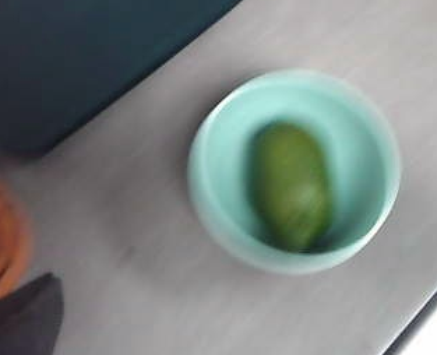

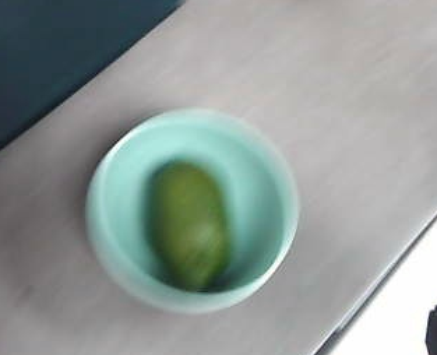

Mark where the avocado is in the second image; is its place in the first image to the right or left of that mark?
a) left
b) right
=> b) right
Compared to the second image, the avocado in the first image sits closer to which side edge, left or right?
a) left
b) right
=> b) right
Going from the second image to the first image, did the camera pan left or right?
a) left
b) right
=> a) left
